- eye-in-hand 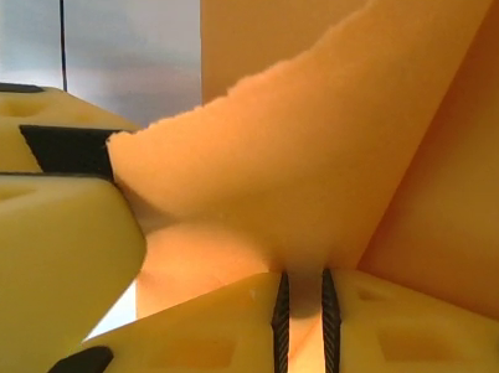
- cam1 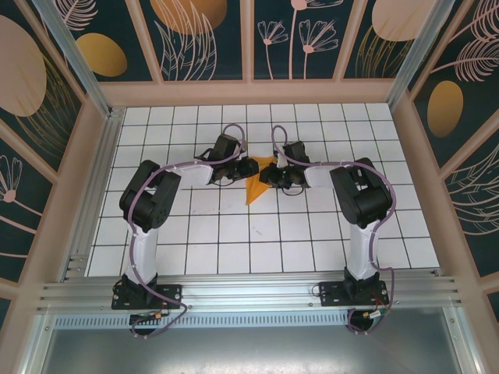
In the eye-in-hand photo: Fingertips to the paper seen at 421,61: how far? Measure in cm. Roughly 5 cm
